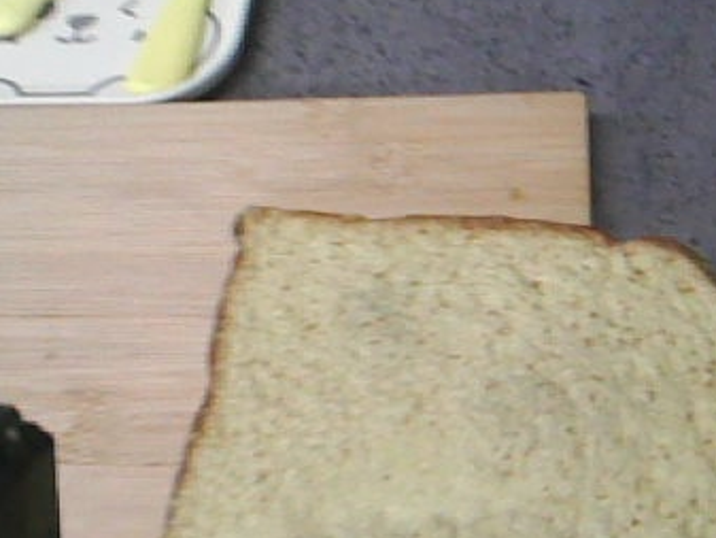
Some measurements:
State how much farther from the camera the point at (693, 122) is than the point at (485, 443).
0.081 m
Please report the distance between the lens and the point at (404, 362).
0.283 m
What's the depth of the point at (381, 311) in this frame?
0.293 m
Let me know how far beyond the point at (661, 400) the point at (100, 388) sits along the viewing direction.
0.043 m
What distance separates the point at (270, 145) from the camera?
0.346 m
